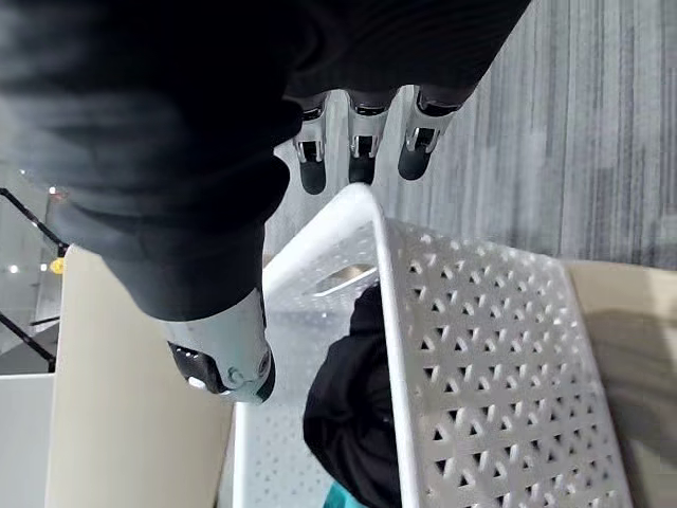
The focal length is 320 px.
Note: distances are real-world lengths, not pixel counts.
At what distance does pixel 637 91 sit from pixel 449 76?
0.742 metres

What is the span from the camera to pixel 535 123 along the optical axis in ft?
2.281

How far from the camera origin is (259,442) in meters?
0.321

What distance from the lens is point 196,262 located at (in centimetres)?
6.6

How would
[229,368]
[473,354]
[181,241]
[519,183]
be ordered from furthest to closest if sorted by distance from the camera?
[519,183] → [473,354] → [229,368] → [181,241]

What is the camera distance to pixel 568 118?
0.645 m

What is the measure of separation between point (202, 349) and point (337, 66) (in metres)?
0.083

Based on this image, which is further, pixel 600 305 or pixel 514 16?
pixel 600 305

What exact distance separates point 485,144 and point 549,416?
77.2cm

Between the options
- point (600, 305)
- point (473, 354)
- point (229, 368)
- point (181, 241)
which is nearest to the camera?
point (181, 241)

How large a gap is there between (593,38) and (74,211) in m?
0.896

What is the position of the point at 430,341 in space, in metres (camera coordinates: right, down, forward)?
(0.043, 0.032, 0.137)

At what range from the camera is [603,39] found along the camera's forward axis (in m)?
0.593

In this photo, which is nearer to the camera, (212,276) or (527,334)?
(212,276)

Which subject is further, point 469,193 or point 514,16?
point 469,193

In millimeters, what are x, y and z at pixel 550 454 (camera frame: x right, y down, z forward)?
(113, 97, 163)

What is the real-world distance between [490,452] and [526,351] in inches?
2.46

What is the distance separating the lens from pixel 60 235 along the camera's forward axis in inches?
2.59

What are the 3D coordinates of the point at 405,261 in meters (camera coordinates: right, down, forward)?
(0.038, -0.002, 0.161)

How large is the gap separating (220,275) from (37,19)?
49 millimetres

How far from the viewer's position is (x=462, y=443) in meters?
0.136

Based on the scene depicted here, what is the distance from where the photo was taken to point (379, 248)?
0.530 ft

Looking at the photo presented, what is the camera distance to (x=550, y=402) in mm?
176
